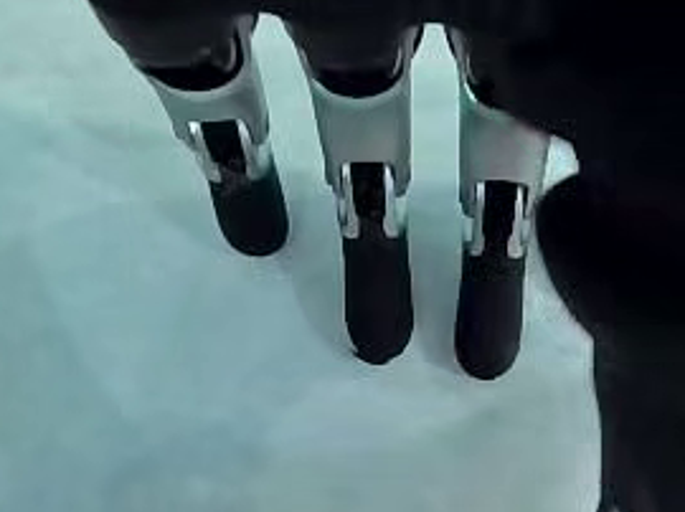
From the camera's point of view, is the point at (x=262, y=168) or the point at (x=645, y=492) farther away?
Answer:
My answer is the point at (x=262, y=168).
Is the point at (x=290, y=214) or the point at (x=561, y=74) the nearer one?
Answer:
The point at (x=561, y=74) is closest.
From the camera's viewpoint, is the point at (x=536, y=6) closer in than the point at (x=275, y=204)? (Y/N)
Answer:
Y
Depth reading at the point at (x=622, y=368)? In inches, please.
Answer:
About 2.5in.
